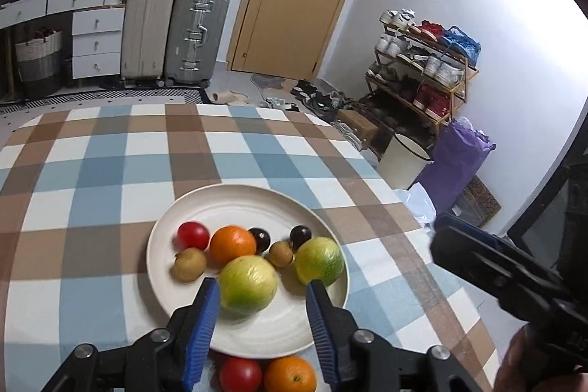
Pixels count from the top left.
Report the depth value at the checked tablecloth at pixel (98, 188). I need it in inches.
~13.4 in
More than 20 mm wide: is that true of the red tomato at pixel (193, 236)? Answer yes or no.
Yes
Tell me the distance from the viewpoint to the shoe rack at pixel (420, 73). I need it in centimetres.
~140.3 cm
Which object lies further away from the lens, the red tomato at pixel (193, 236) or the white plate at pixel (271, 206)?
The white plate
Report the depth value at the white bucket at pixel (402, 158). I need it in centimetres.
~144.4 cm
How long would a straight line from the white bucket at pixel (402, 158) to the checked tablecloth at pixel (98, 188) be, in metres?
~1.592 m
